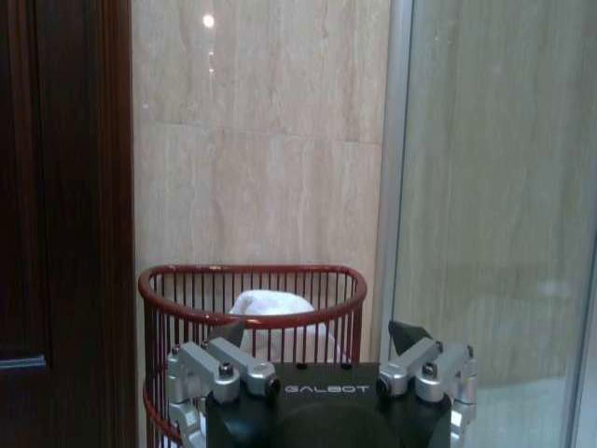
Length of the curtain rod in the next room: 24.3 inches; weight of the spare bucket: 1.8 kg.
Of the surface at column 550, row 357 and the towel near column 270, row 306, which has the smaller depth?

the surface at column 550, row 357

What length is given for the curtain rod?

24.3 inches

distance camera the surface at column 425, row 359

about 5.7in

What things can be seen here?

Barred basket, white cloth, gripper, dark wood, tiled wall, glass panel

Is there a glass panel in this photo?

Yes, there is a glass panel with a metal frame.

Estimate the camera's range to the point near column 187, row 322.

about 15.5in

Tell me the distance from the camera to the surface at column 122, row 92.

about 19.8in

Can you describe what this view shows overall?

A two-fingered gripper is at the bottom of the view, in front of a beige, stone-like wall. Near the wall is a reddish-brown basket with thin vertical bars and white cloth inside. There is dark wood on the left and a glass panel with a metal frame on the right.

